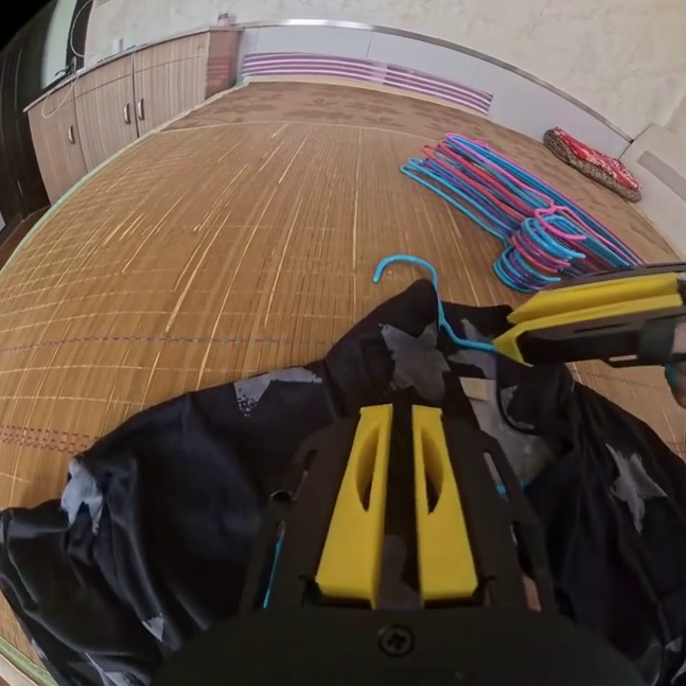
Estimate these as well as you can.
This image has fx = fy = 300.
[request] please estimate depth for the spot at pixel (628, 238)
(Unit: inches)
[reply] Roughly 33.1 inches.
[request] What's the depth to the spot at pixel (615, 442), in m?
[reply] The spot at pixel (615, 442) sits about 0.231 meters away.
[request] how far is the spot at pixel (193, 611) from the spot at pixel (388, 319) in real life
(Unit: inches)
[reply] I get 11.3 inches.
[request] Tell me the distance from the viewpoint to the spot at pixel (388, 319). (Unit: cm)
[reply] It's about 28.6 centimeters away.
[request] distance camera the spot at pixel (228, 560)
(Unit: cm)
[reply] I'd say 16.4 centimeters.
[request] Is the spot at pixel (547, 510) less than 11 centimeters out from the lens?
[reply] no
